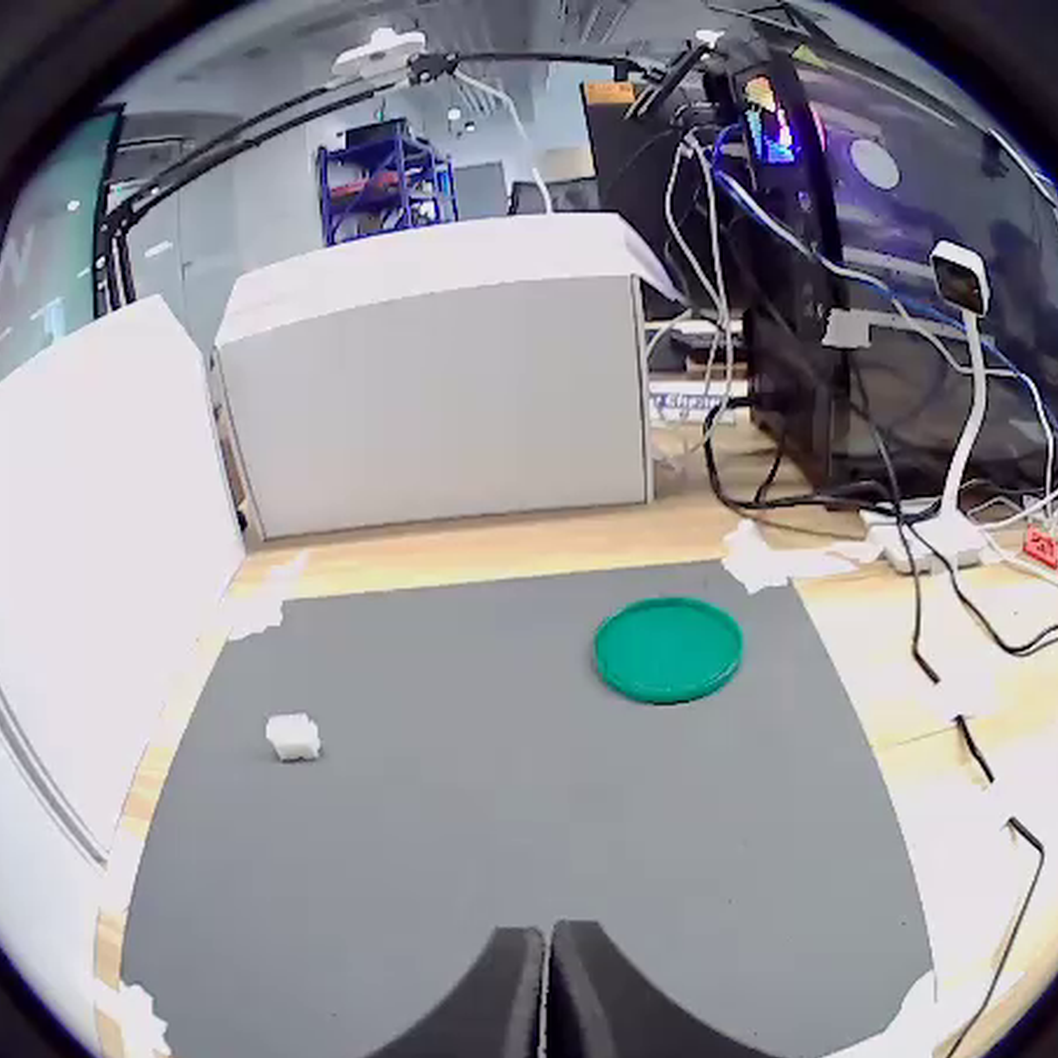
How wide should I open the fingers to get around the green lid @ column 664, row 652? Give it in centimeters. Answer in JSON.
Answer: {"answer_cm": 8.4}
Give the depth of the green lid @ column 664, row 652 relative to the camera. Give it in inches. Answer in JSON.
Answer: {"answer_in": 14.4}
